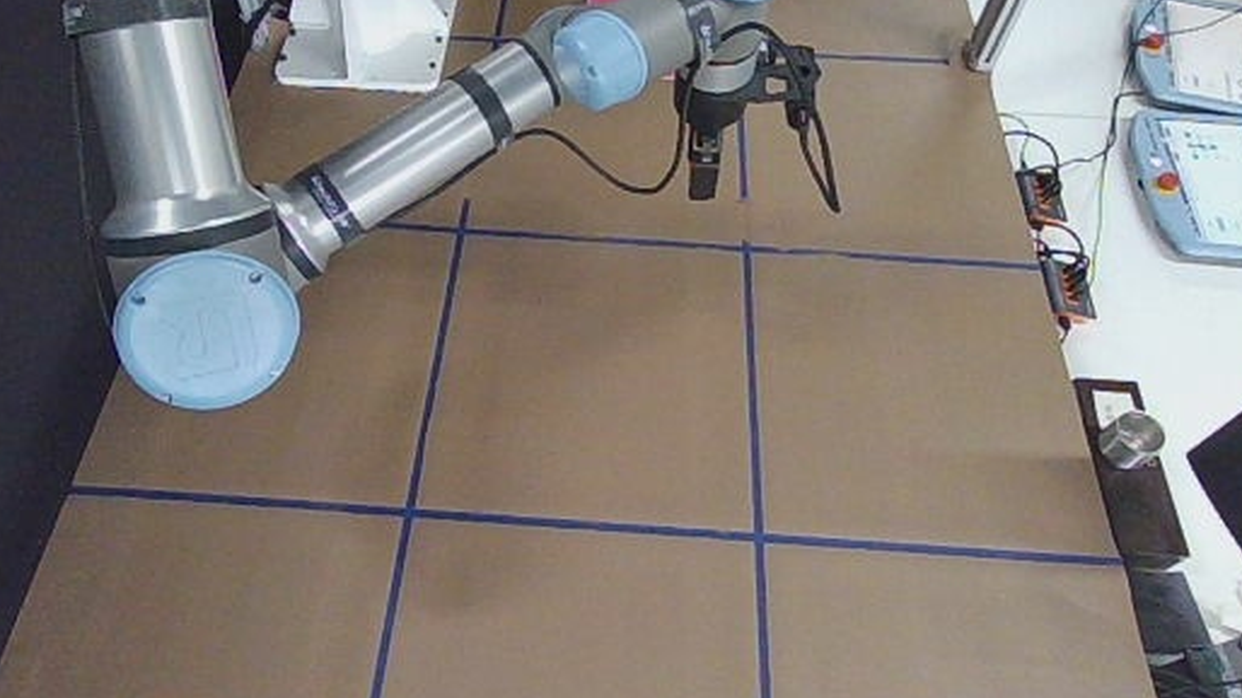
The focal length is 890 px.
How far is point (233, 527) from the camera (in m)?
1.010
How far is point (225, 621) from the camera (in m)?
0.956
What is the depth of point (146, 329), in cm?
58.4
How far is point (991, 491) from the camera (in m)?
1.038
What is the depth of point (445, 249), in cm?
123.2
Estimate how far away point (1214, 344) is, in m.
1.264
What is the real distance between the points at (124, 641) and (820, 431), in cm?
81.0
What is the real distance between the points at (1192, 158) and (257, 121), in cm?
149.2
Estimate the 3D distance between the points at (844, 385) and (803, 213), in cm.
27.1
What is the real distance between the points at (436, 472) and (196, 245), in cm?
53.4
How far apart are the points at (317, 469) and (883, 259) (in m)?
0.787
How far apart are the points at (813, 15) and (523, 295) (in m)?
0.742
